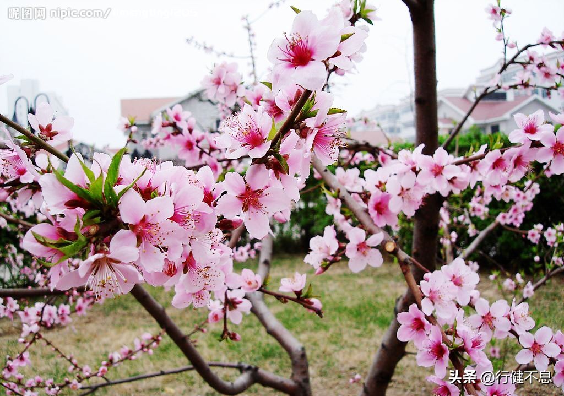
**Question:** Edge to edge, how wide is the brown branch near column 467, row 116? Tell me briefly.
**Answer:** Around 0.8 cm, I'd say.

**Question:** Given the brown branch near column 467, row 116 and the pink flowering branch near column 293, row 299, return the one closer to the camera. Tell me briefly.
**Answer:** The pink flowering branch is closer to the camera.

